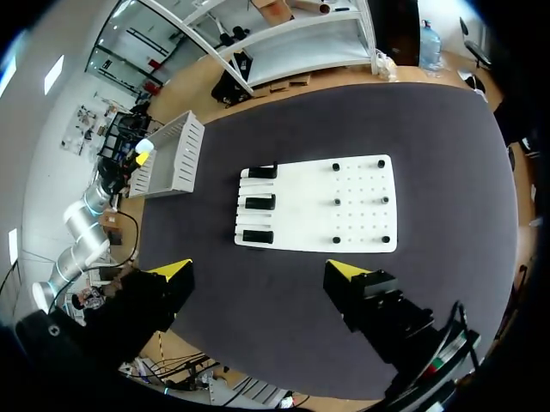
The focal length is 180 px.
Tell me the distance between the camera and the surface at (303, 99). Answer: 362 mm.
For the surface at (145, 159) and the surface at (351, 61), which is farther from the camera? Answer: The surface at (351, 61).
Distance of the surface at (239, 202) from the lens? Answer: 374 mm.
